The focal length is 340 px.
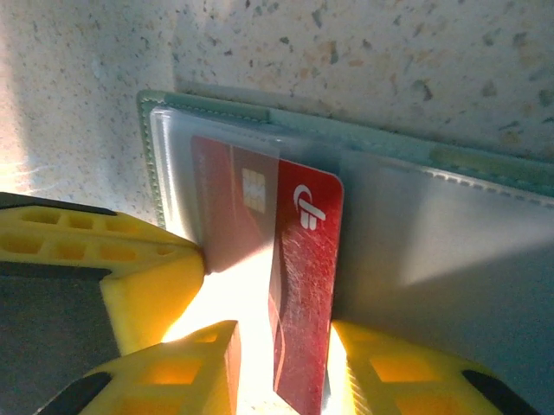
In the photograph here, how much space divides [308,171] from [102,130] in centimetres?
13.1

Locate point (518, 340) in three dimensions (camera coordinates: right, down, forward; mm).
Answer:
(49, 26, 68)

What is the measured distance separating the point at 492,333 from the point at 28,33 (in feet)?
0.822

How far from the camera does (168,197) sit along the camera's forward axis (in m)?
0.139

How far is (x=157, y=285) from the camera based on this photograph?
0.326 feet

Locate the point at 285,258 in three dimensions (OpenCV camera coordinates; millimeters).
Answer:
(2, 14, 97)

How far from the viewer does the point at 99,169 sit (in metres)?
0.184

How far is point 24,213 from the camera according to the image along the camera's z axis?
0.345 feet

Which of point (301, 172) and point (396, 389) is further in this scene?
point (301, 172)

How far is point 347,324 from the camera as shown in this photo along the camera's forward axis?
8.5cm

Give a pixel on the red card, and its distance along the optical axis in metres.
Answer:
(307, 286), 0.094 metres

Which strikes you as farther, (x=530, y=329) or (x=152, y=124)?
(x=152, y=124)

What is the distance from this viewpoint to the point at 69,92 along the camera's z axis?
6.98 inches

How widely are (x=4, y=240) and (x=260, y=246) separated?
0.229 feet

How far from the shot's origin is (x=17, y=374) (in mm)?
83

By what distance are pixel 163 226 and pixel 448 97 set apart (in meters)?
0.125

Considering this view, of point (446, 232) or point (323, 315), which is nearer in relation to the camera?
point (446, 232)

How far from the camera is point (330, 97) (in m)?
0.080
